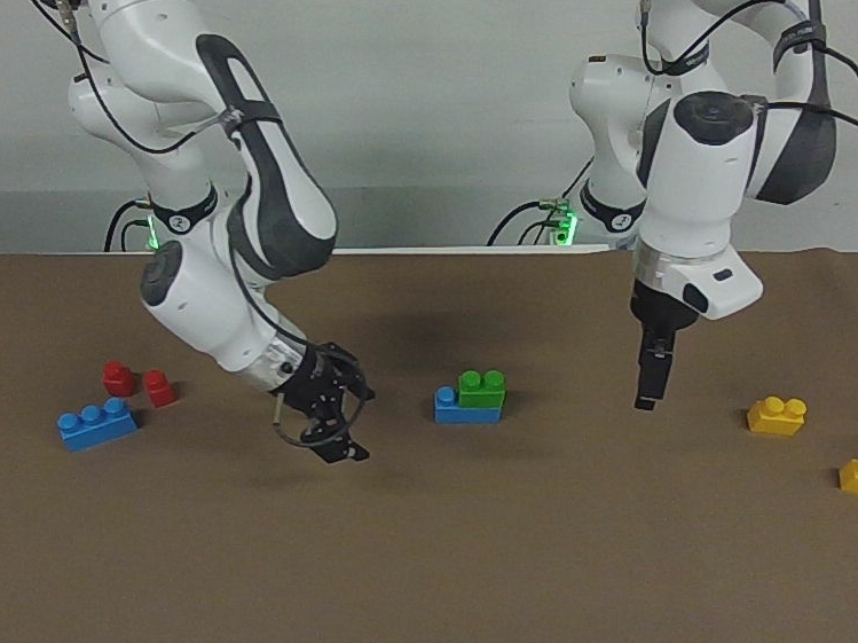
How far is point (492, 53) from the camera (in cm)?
160.6
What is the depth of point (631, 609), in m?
0.884
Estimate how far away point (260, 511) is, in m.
0.953
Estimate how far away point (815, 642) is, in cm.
86.3
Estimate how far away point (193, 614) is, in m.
0.873
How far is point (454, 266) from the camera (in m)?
1.232
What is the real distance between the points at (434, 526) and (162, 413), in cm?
43.8
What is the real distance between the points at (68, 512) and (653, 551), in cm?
78.3
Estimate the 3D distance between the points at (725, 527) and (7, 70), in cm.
173.6
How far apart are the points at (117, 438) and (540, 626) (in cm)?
63.5
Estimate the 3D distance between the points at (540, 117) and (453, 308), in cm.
83.9
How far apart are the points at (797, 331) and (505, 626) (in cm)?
70.7
